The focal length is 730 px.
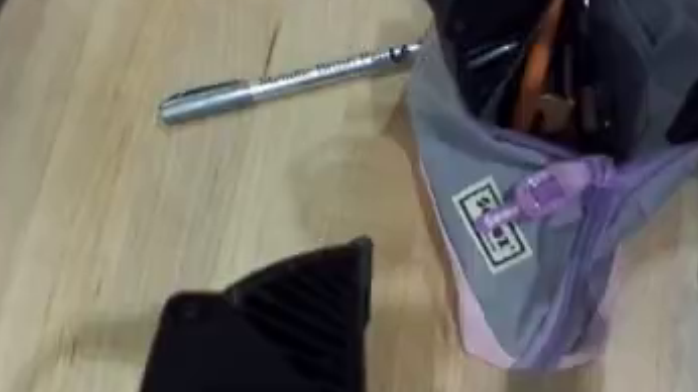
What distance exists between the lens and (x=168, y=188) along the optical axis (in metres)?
0.365

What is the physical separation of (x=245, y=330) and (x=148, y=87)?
0.821ft

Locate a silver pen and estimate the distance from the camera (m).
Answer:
(289, 83), 0.376 m

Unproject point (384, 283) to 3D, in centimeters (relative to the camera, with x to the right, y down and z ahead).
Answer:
(1.8, 4.3, 36.0)

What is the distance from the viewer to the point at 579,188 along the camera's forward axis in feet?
0.948

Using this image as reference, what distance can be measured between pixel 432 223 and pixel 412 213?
1.1cm

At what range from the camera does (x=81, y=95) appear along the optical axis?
37.5 centimetres

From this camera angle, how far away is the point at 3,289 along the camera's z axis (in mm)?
348

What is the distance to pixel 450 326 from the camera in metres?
0.357

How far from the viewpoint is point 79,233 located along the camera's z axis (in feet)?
1.172

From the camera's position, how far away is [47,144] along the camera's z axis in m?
0.367

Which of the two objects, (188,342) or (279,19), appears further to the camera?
(279,19)

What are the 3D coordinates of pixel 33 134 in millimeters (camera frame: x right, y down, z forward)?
(-155, -30, 368)

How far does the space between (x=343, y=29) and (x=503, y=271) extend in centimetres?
15.9

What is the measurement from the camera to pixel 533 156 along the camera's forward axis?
0.993 feet

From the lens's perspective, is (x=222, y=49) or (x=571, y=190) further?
(x=222, y=49)

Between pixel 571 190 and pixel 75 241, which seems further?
pixel 75 241

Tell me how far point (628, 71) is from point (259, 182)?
184 millimetres
